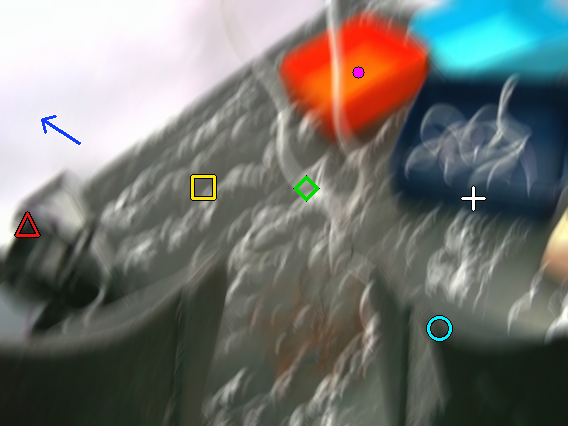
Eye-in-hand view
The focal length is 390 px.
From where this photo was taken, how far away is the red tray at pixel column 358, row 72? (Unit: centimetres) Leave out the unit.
66.6
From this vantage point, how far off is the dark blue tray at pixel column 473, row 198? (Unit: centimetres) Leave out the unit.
40.9
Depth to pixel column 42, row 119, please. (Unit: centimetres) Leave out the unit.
68.9
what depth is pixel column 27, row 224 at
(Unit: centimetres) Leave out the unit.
44.0
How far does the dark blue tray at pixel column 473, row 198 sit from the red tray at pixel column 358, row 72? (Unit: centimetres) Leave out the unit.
35.4
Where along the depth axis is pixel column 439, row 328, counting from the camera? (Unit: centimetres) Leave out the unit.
7.1
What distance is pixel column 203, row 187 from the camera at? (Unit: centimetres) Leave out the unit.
61.7
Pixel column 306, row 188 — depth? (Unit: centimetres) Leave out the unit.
54.2
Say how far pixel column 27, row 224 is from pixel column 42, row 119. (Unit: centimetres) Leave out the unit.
33.1
